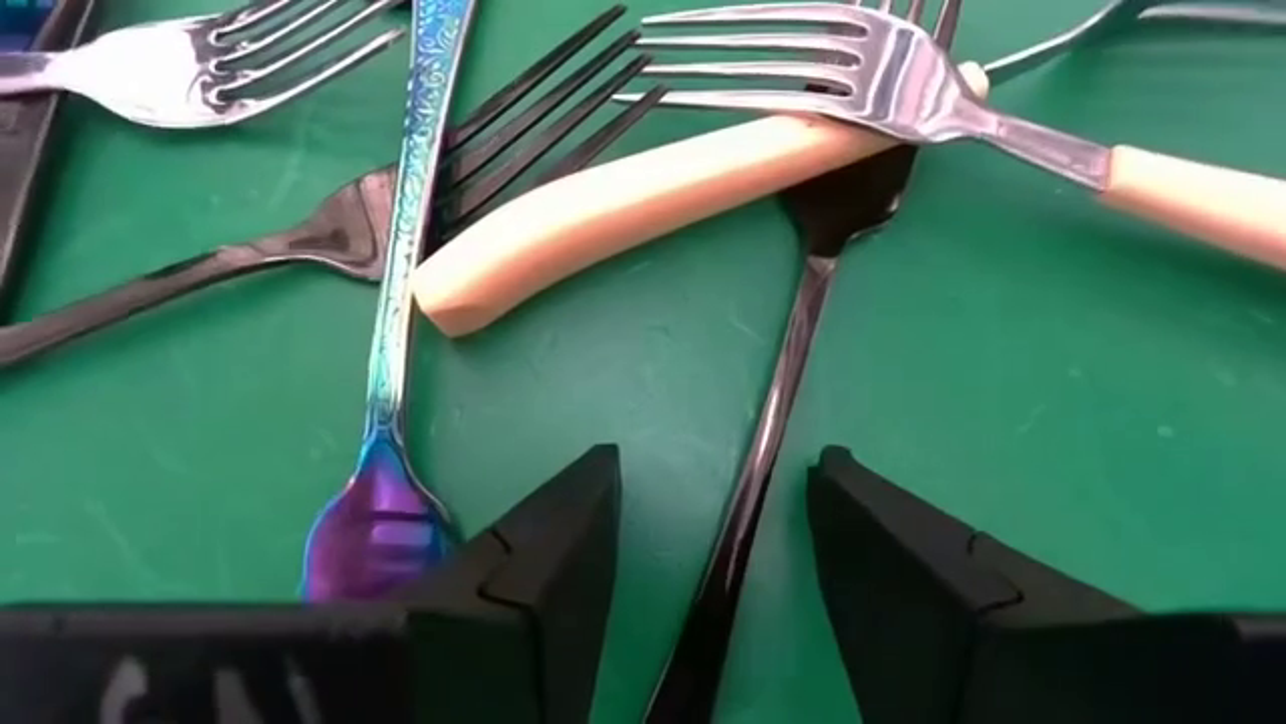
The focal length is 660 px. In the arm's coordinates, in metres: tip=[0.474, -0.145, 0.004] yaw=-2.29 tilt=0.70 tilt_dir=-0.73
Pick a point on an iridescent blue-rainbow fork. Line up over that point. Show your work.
Iridescent blue-rainbow fork: pixel (404, 264)
Going straight down, the gripper lands at: (711, 477)
Gap right in the image ≈ -0.053 m
Gap up in the image ≈ 0.035 m
Image right, in the arm's axes = (cos(yaw), sin(yaw)) = (cos(-2.29), sin(-2.29)) = (-0.659, -0.752)
Image up, in the arm's axes = (-sin(yaw), cos(yaw)) = (0.752, -0.659)
Move = gap right × image right + gap up × image up = -0.053 × (-0.659, -0.752) + 0.035 × (0.752, -0.659) = (0.061, 0.017) m
New position = tip + move = (0.474, -0.145) + (0.061, 0.017) = (0.535, -0.128) m
Distance to move = √(0.061² + 0.017²) = 0.063 m
Already lined up (within 0.02 m)? 0.063 ≥ 0.02, so no
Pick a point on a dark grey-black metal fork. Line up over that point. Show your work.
Dark grey-black metal fork: pixel (774, 425)
Going straight down, the gripper lands at: (711, 477)
Gap right in the image ≈ 0.011 m
Gap up in the image ≈ 0.008 m
Image right, in the arm's axes = (cos(yaw), sin(yaw)) = (cos(-2.29), sin(-2.29)) = (-0.659, -0.752)
Image up, in the arm's axes = (-sin(yaw), cos(yaw)) = (0.752, -0.659)
Move = gap right × image right + gap up × image up = 0.011 × (-0.659, -0.752) + 0.008 × (0.752, -0.659) = (-0.001, -0.014) m
New position = tip + move = (0.474, -0.145) + (-0.001, -0.014) = (0.473, -0.159) m
Distance to move = √((-0.001)² + (-0.014)²) = 0.014 m
Already lined up (within 0.02 m)? 0.014 < 0.02, so yes
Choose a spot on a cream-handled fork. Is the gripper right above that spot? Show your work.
Cream-handled fork: pixel (664, 184)
Going straight down, the gripper lands at: (711, 477)
Gap right in the image ≈ -0.008 m
Gap up in the image ≈ 0.044 m
Image right, in the arm's axes = (cos(yaw), sin(yaw)) = (cos(-2.29), sin(-2.29)) = (-0.659, -0.752)
Image up, in the arm's axes = (-sin(yaw), cos(yaw)) = (0.752, -0.659)
Move = gap right × image right + gap up × image up = -0.008 × (-0.659, -0.752) + 0.044 × (0.752, -0.659) = (0.038, -0.023) m
New position = tip + move = (0.474, -0.145) + (0.038, -0.023) = (0.512, -0.168) m
Distance to move = √(0.038² + (-0.023)²) = 0.044 m
Lined up (within 0.02 m)? 0.044 ≥ 0.02, so no
